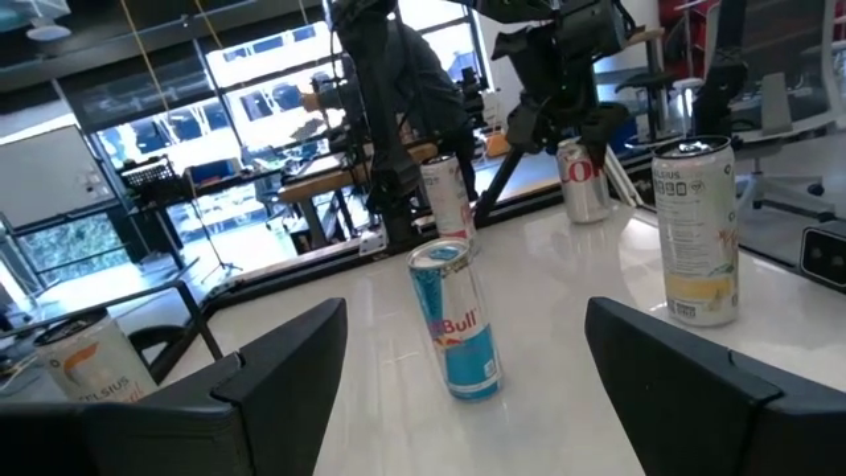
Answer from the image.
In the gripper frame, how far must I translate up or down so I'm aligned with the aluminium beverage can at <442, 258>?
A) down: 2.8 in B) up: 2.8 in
A) down: 2.8 in

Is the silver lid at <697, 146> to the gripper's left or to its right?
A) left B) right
B) right

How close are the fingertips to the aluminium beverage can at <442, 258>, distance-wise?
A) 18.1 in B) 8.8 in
B) 8.8 in

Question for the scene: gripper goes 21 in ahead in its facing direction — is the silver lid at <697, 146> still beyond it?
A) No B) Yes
A) No

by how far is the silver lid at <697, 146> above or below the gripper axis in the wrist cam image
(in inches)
Up: 0.5 in

